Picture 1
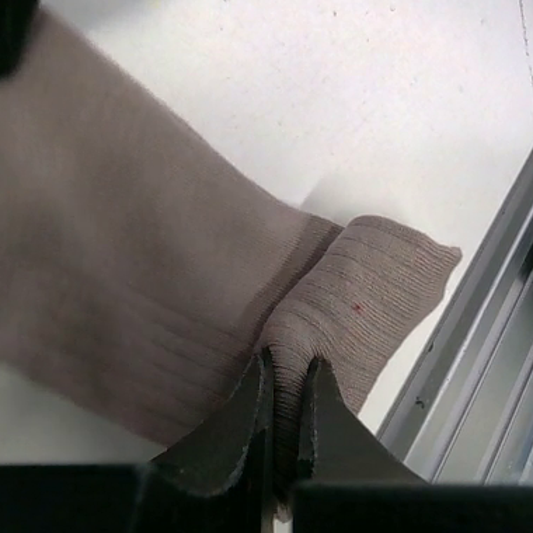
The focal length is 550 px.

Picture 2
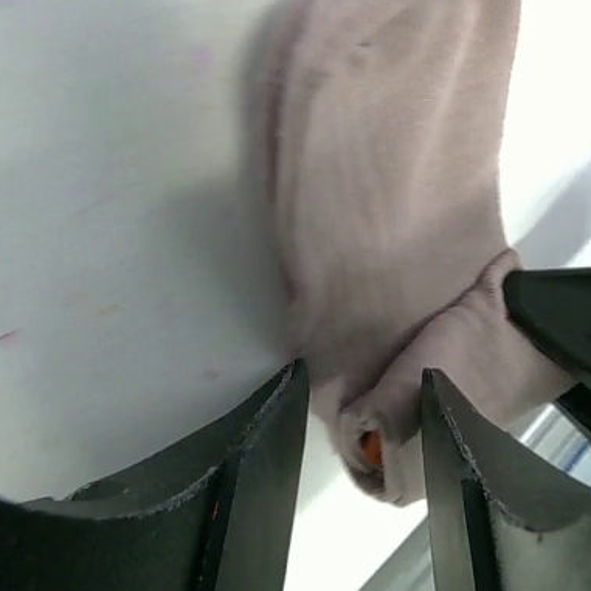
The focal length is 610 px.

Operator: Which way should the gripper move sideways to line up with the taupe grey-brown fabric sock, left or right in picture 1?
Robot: left
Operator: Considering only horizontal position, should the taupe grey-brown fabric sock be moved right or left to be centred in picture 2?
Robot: left
